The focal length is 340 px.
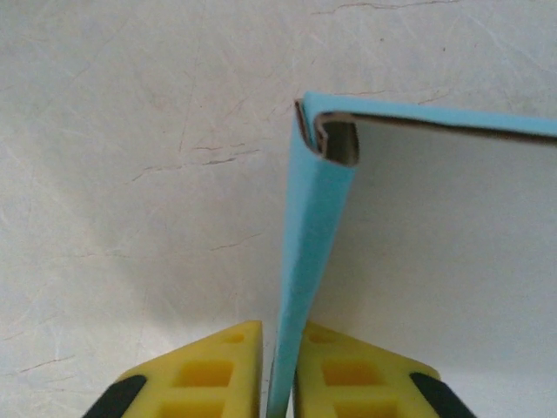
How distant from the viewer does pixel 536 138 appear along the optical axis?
11.4cm

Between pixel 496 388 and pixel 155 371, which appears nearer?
pixel 155 371

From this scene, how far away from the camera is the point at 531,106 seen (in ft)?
0.380

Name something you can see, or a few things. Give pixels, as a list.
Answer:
- box (318, 226)

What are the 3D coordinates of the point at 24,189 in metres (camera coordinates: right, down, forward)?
(-0.075, -0.006, 0.102)

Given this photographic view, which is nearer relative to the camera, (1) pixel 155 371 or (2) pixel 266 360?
(1) pixel 155 371

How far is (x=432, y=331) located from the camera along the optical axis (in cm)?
12.1

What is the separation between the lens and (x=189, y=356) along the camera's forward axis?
7.1 cm

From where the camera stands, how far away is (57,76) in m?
0.100

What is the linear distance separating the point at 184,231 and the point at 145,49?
56 millimetres

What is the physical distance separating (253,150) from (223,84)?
0.073 ft

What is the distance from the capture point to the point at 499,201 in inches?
4.52

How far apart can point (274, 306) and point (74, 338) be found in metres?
0.065

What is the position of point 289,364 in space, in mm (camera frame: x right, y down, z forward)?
(3, 33, 73)

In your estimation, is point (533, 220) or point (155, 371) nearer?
point (155, 371)

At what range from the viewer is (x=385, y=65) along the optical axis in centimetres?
10.9

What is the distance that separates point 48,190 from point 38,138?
0.051 ft

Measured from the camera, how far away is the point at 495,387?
0.126m
